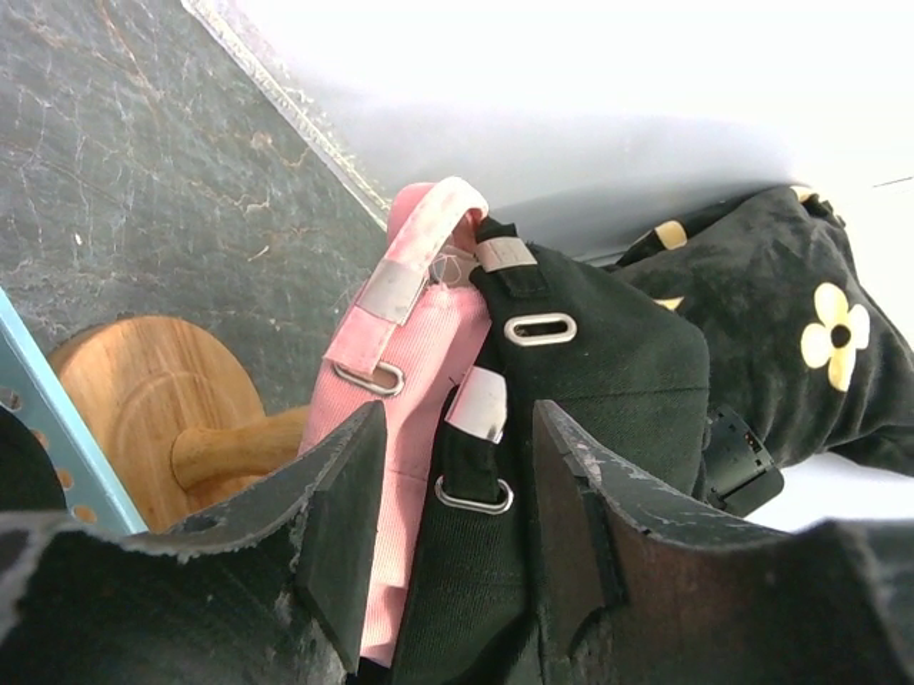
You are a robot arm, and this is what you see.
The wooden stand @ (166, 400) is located 8 in from the end effector's fingertips.
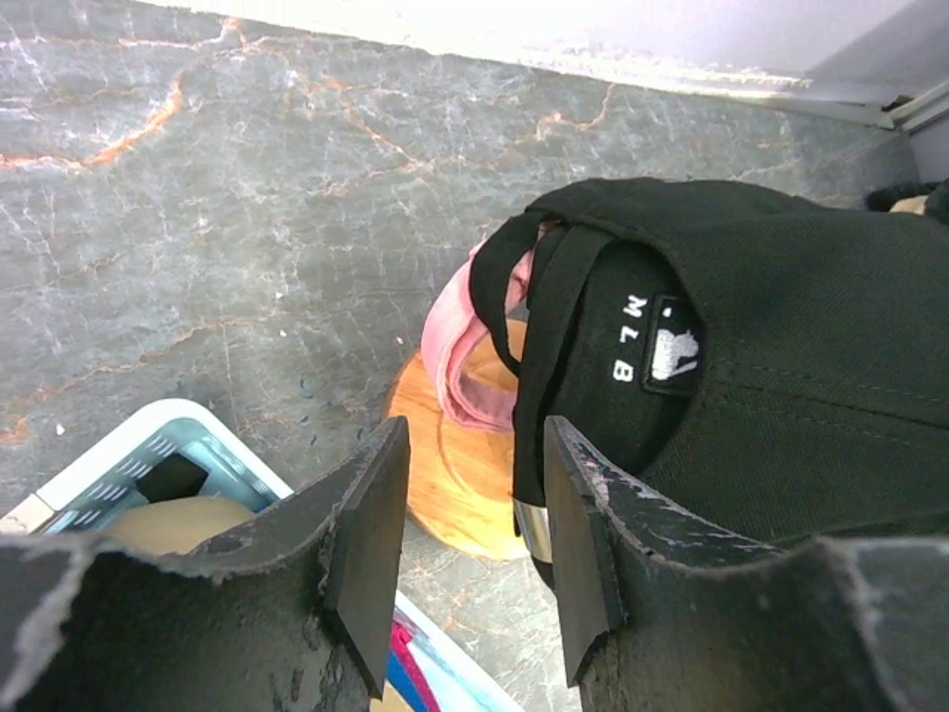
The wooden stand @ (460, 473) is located 8 in from the end effector's fingertips.
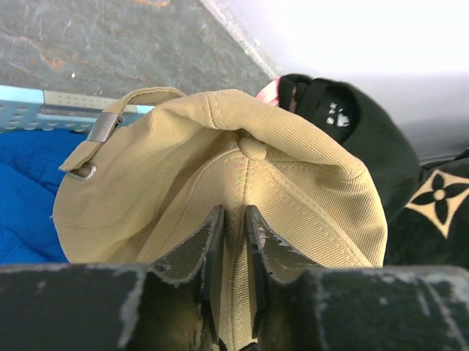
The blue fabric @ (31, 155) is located 9 in from the end effector's fingertips.
